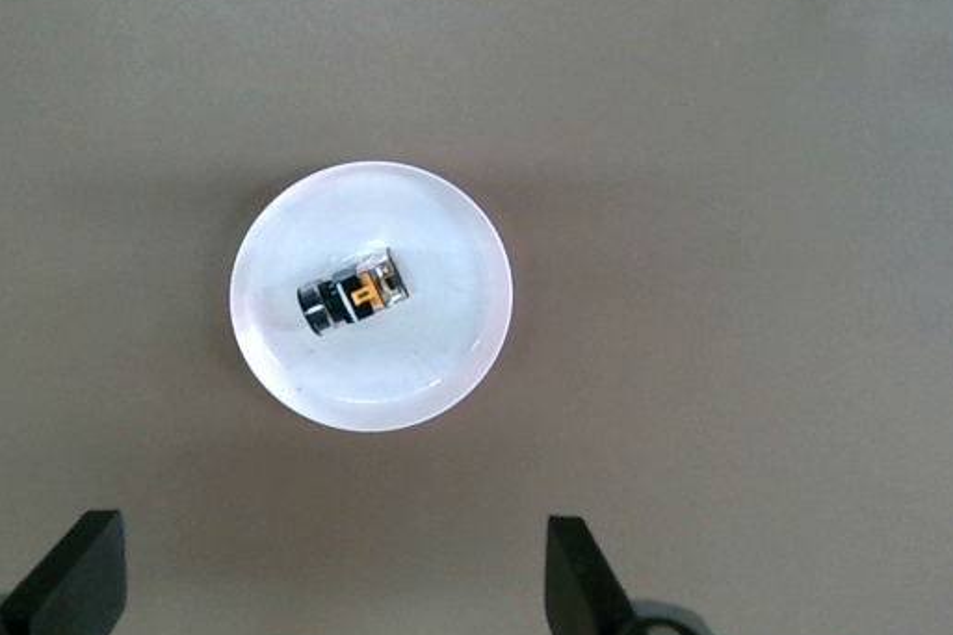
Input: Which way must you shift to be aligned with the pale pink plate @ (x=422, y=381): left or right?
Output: right
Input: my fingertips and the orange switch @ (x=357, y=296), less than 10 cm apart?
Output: no
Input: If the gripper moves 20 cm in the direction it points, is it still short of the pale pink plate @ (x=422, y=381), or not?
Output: yes
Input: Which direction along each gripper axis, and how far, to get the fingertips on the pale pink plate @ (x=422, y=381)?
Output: right: 3.7 cm; down: 5.5 cm; forward: 33.3 cm
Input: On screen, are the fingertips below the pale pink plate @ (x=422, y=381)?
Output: yes
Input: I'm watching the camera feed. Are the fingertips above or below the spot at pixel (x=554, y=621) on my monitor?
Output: above
